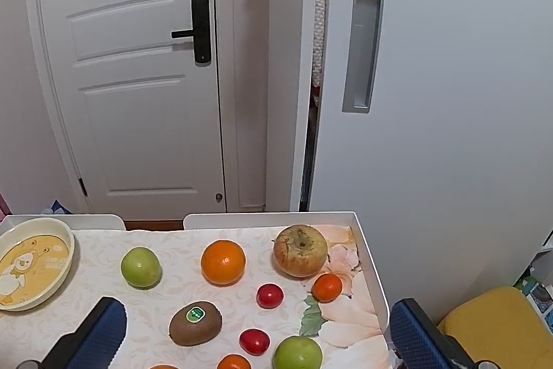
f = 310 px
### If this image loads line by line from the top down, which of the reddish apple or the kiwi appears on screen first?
The reddish apple.

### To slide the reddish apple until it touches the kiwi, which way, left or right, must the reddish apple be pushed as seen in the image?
Left.

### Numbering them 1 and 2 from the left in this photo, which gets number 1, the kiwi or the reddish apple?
The kiwi.

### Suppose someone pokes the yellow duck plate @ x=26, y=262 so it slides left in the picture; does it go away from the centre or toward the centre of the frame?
Away from the centre.

